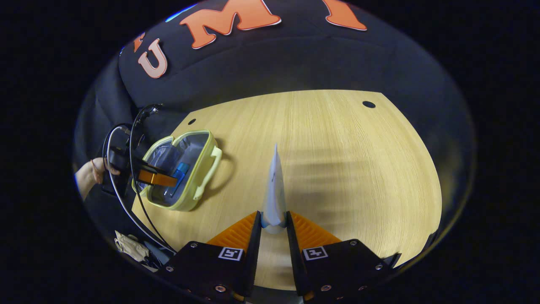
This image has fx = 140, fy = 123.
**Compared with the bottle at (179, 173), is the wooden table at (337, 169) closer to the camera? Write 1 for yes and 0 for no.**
1

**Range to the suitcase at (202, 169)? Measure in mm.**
315

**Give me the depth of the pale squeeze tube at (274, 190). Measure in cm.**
13.9

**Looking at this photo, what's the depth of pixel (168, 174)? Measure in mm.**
375

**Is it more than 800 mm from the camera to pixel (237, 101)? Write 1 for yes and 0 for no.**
0

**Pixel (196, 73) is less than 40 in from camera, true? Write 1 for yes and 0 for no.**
1

